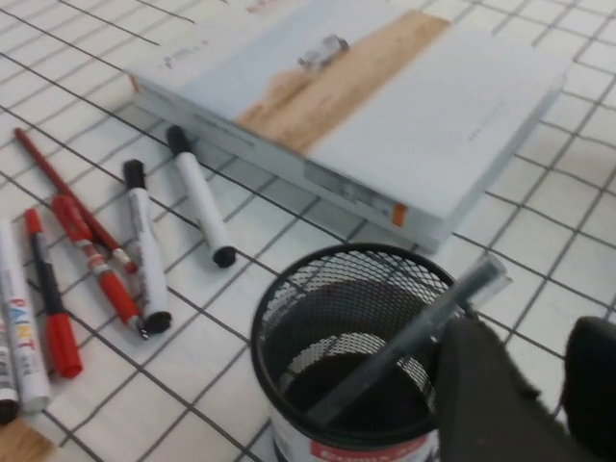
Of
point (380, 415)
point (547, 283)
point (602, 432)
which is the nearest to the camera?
point (602, 432)

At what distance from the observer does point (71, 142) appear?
0.463 meters

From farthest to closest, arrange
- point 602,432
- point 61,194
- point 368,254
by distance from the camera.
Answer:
point 61,194, point 368,254, point 602,432

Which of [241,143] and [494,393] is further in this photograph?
[241,143]

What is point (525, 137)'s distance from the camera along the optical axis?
43.7 centimetres

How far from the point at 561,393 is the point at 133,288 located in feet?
1.009

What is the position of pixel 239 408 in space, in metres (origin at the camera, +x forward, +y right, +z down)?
(0.312, -0.034, 0.091)

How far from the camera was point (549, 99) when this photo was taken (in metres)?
0.447

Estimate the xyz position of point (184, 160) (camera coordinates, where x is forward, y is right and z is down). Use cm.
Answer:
(42.3, -8.5, -5.7)

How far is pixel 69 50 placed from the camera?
0.553 metres

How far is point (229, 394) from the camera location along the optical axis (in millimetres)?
318

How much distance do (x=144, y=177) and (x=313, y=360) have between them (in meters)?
0.194

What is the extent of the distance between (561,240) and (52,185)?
0.357 metres

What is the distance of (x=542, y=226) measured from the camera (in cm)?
38.8

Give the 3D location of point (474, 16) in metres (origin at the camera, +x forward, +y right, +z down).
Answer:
(0.569, 0.166, -0.215)

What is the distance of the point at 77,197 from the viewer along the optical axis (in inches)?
16.41

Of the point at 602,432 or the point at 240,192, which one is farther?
the point at 240,192

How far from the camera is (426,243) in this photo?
1.232 ft

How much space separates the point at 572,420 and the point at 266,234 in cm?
32.2

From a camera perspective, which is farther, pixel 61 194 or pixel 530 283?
pixel 61 194

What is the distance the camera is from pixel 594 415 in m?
0.087

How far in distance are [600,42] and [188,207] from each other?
40.0cm

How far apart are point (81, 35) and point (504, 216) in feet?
1.422
